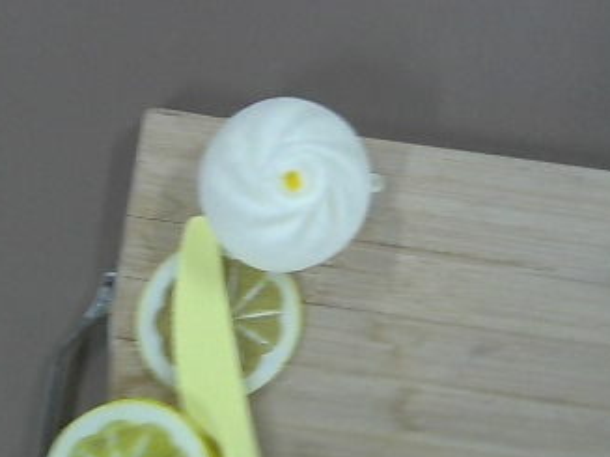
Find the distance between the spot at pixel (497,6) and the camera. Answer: approximately 13.5 in
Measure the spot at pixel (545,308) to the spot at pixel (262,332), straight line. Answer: approximately 4.2 in
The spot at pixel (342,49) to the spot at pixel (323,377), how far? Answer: approximately 5.0 in
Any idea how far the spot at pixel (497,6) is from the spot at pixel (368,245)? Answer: approximately 4.2 in
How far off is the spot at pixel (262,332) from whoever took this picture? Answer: approximately 12.6 in
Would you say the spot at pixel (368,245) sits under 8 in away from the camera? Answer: no
